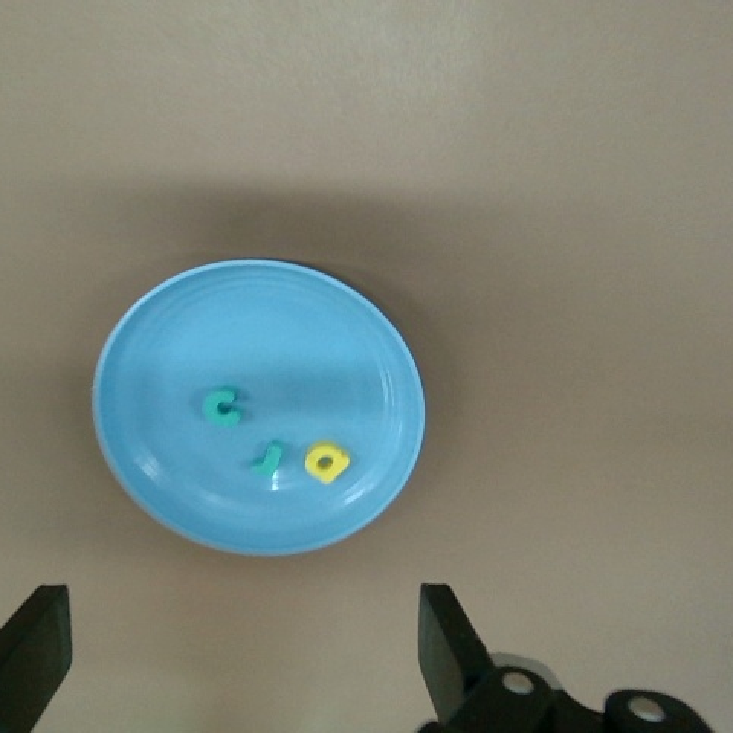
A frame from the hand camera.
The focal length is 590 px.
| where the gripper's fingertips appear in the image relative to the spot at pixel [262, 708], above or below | Above. |
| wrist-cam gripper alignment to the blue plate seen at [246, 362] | 0.013 m to the left; 0.051 m up. |
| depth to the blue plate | 0.364 m. |
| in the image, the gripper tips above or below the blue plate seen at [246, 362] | Below. |
